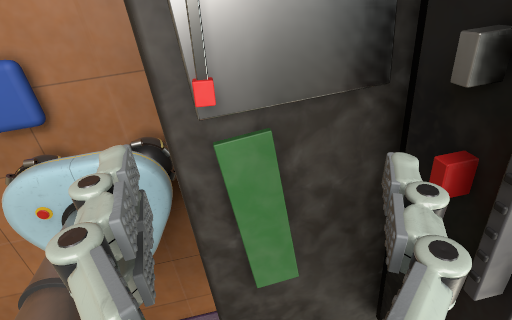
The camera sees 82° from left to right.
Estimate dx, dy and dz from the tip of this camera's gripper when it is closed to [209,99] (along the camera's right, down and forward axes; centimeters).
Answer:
(-5.7, -7.8, 19.4)

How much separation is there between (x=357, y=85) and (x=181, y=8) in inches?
9.13

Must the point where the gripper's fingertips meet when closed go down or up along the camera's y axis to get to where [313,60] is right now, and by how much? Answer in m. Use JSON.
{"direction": "up", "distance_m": 0.129}

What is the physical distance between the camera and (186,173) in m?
0.410

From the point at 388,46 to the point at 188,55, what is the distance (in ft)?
0.803

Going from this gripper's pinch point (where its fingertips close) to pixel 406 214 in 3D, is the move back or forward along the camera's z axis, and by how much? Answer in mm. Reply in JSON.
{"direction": "back", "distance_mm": 44}

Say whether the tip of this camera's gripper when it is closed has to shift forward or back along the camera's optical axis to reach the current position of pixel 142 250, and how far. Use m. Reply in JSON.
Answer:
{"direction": "back", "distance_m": 0.031}

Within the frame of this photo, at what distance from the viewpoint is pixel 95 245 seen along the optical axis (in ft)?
0.272

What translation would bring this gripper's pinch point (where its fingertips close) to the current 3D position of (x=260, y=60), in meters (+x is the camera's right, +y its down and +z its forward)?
(0.003, -0.125, 0.201)

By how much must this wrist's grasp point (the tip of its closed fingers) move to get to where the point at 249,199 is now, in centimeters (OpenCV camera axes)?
(-1.2, 5.1, 29.0)

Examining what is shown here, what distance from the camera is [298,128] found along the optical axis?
1.336ft

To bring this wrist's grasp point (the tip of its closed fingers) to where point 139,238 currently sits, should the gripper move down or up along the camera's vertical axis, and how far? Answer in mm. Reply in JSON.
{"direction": "down", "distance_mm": 24}

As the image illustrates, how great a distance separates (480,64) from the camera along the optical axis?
240 mm

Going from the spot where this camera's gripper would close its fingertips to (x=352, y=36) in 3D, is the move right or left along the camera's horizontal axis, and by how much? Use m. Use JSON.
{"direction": "right", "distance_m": 0.113}

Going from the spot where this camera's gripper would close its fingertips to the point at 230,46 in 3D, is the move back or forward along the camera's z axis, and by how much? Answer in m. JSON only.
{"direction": "forward", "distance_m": 0.188}

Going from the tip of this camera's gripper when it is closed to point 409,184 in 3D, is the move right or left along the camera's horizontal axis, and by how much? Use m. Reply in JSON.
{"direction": "right", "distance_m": 0.058}

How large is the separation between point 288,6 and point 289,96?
102mm

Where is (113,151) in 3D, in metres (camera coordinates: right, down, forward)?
(-0.062, -0.004, 0.128)

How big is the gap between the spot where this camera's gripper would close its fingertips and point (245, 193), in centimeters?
28.7

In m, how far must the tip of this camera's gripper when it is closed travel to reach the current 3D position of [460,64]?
0.219
